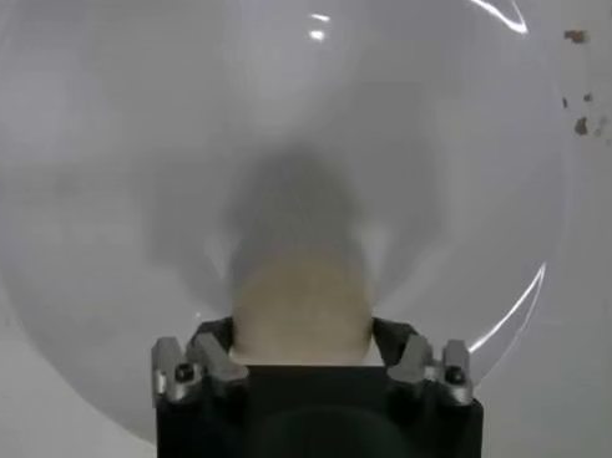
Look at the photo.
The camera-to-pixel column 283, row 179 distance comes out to 24.3cm.
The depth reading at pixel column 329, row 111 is 24.4cm.
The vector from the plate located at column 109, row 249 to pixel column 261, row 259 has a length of 8.7cm.
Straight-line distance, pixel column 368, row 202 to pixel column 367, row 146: 3.3cm.
